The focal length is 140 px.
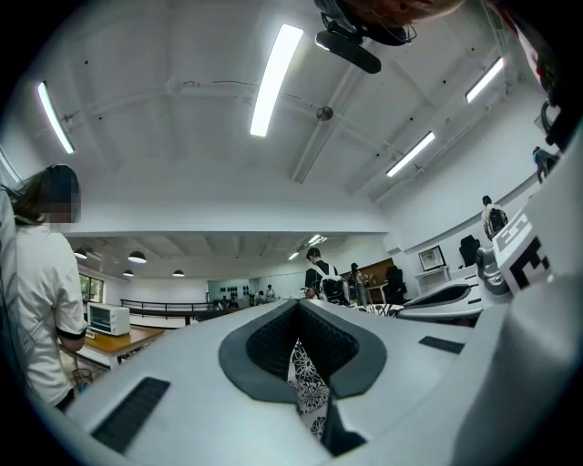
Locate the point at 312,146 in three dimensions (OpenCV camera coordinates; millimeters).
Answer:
(330, -1508, 2149)

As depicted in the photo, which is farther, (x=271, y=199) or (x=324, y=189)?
(x=324, y=189)

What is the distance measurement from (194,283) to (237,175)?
4.429 metres

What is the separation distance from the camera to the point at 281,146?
7.297 ft

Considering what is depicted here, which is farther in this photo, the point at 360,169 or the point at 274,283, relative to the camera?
the point at 274,283

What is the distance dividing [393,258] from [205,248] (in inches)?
241.91

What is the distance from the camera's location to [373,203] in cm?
363.5

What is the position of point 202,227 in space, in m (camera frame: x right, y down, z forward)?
(-1.306, -0.064, 1.757)

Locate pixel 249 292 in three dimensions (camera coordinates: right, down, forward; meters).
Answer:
(-1.587, 2.140, 4.515)

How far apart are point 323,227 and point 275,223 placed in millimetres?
937

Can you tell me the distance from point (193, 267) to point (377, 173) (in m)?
6.378

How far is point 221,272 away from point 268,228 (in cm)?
357.3

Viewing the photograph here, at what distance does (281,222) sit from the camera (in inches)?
89.89

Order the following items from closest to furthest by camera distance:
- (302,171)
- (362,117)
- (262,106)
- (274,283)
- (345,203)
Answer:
(262,106) → (362,117) → (302,171) → (345,203) → (274,283)

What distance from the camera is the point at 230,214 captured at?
2.001 metres

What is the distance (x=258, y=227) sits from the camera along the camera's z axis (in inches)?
82.25

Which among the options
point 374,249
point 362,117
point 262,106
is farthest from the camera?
point 374,249

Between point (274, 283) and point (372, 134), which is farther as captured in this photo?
point (274, 283)

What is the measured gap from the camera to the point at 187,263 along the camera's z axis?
4.282 metres

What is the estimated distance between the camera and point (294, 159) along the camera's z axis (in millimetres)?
2509

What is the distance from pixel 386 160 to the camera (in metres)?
2.423

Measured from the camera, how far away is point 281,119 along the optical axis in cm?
176.1

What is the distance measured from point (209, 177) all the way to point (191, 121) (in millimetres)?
984
